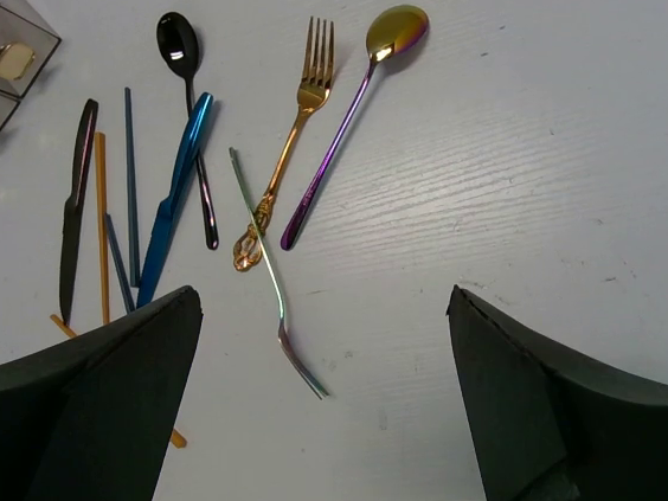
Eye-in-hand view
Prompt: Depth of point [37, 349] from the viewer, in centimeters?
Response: 45.7 cm

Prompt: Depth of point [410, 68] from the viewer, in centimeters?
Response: 33.8 cm

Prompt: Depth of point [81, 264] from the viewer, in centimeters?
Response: 44.4 cm

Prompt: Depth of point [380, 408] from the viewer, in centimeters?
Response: 33.0 cm

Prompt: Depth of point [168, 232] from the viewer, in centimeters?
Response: 40.4 cm

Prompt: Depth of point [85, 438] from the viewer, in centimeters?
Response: 8.5 cm

